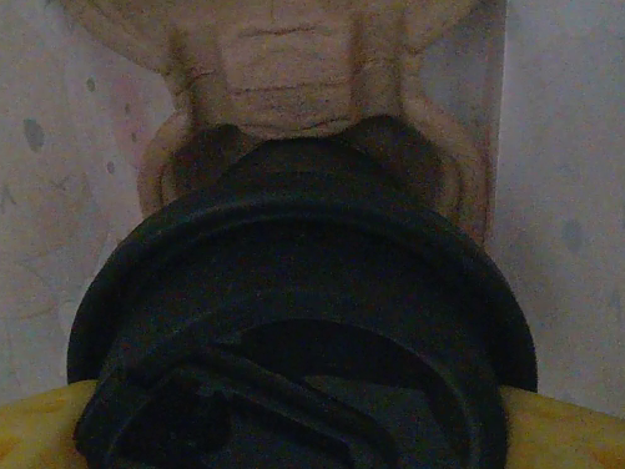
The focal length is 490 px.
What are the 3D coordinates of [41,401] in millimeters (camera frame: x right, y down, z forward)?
(-45, 28, 80)

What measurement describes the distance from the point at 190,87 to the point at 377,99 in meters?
0.050

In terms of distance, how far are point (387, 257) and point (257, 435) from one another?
35mm

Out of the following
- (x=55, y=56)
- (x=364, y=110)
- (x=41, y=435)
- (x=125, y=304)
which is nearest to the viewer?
(x=41, y=435)

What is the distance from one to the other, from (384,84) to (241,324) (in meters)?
0.085

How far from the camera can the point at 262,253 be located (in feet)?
0.251

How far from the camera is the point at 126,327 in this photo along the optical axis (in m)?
0.080

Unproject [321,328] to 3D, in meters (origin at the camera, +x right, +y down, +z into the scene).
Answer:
(0.001, 0.014, 0.072)

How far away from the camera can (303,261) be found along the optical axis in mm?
74

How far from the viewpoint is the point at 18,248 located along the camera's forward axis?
210 mm

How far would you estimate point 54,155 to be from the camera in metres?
0.192

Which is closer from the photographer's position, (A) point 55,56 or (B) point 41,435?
(B) point 41,435

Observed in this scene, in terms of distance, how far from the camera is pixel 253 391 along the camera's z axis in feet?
0.239

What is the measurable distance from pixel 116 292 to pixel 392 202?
5.1 centimetres

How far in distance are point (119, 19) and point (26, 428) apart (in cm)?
9.4

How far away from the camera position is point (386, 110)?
13.3 cm

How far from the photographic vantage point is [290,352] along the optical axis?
7.3 centimetres

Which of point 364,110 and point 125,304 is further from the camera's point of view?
point 364,110

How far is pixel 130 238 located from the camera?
0.276 feet

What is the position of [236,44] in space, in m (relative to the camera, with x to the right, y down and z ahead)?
(-0.019, -0.048, 0.124)

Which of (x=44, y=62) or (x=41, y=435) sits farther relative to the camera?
(x=44, y=62)

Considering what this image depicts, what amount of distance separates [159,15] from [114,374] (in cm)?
9.1

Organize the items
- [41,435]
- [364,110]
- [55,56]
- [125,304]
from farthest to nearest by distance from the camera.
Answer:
1. [55,56]
2. [364,110]
3. [125,304]
4. [41,435]
